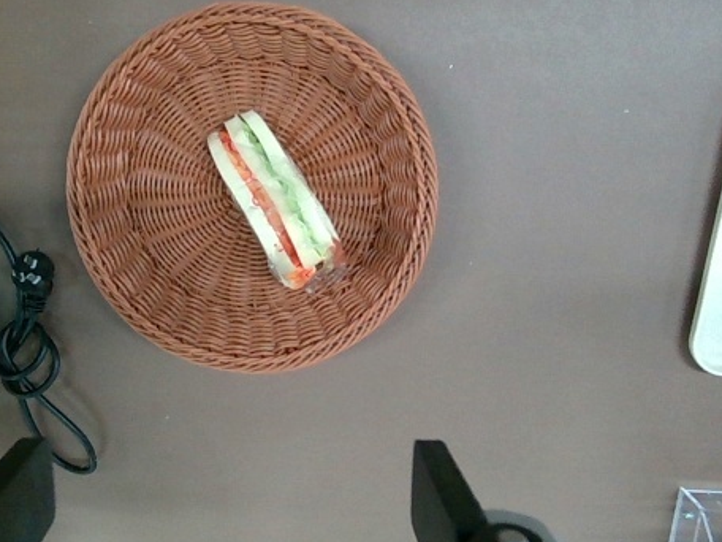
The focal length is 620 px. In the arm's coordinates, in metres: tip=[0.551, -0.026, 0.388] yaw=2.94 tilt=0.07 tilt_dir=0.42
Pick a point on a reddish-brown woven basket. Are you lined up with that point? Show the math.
Reddish-brown woven basket: pixel (168, 248)
Spot straight below the gripper: (285, 247)
Gap right in the picture ~ -0.109 m
Gap up in the picture ~ -0.021 m
Picture right, in the arm's axes = (cos(yaw), sin(yaw)) = (cos(2.94), sin(2.94)) = (-0.980, 0.200)
Picture up, in the arm's axes = (-sin(yaw), cos(yaw)) = (-0.200, -0.980)
Move = gap right * picture right + gap up * picture up = -0.109 * (-0.980, 0.200) + (-0.021) * (-0.200, -0.980) = (0.111, -0.001) m
Goal = tip + move = (0.551, -0.026) + (0.111, -0.001) = (0.662, -0.027) m
Length of the move = sqrt(0.111**2 + (-0.001)**2) = 0.111 m
Lined up (within 0.02 m)? 0.111 >= 0.02, so no
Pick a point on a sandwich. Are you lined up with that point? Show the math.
Sandwich: pixel (290, 224)
Spot straight below the gripper: (285, 247)
Gap right in the picture ~ 0.003 m
Gap up in the picture ~ 0.015 m
Picture right, in the arm's axes = (cos(yaw), sin(yaw)) = (cos(2.94), sin(2.94)) = (-0.980, 0.200)
Picture up, in the arm's axes = (-sin(yaw), cos(yaw)) = (-0.200, -0.980)
Move = gap right * picture right + gap up * picture up = 0.003 * (-0.980, 0.200) + 0.015 * (-0.200, -0.980) = (-0.006, -0.014) m
Goal = tip + move = (0.551, -0.026) + (-0.006, -0.014) = (0.545, -0.040) m
Length of the move = sqrt((-0.006)**2 + (-0.014)**2) = 0.015 m
Lined up (within 0.02 m)? 0.015 < 0.02, so yes
